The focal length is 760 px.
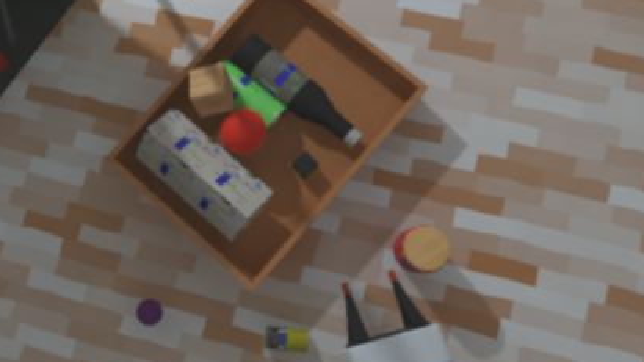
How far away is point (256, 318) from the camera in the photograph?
3.903 ft

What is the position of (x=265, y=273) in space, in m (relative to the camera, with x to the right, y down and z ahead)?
(-0.084, 0.134, 1.124)

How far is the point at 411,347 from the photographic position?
1.086 metres

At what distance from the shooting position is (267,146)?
121.8cm

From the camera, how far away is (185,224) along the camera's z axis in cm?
112.5

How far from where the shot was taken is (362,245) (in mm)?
1212

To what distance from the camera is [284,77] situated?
1171 millimetres

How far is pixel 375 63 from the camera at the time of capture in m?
1.211

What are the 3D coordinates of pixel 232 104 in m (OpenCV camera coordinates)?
(-0.134, -0.115, 1.140)

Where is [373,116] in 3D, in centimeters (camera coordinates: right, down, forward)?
(7.9, -10.2, 123.3)

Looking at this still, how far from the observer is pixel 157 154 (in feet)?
3.716

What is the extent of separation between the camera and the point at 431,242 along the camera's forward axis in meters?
1.120
